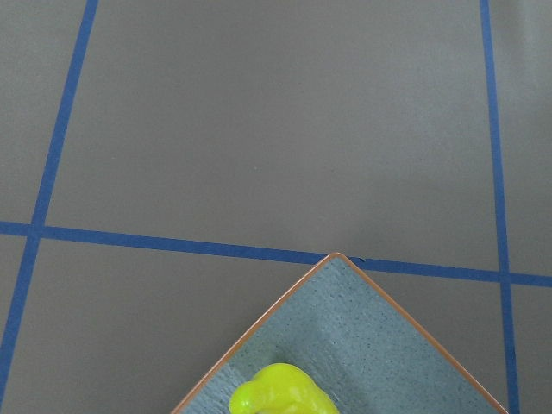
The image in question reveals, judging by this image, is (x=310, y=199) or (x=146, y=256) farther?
(x=310, y=199)

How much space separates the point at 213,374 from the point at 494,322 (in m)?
0.250

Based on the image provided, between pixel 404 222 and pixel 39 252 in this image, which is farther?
pixel 404 222

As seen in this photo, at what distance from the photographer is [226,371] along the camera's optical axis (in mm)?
262

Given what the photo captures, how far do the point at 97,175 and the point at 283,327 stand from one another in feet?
0.652

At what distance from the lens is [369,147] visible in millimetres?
376

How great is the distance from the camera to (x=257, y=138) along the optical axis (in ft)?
1.191

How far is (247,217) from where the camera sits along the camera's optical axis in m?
0.344

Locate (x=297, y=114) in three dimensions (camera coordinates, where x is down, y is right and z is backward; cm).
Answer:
(-8.8, 2.1, -37.4)

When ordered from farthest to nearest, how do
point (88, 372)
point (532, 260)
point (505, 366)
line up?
point (532, 260), point (505, 366), point (88, 372)

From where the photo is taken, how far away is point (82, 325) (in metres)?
0.307

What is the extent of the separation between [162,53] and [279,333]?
271 millimetres

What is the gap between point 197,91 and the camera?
1.200 feet

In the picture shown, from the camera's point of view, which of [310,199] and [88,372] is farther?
[310,199]

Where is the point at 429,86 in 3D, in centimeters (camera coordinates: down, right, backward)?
(-12.2, 15.3, -40.1)

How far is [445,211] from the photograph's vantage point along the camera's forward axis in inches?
14.58

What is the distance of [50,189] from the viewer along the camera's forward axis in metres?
0.328

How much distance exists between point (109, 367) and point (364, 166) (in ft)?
0.887

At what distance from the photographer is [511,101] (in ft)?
1.345

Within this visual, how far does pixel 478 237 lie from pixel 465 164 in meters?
0.071

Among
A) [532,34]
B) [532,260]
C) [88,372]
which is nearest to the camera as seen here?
[88,372]

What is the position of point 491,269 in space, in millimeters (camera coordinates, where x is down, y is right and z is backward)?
(55, 195, -363)

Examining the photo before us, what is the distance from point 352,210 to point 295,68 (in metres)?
0.148
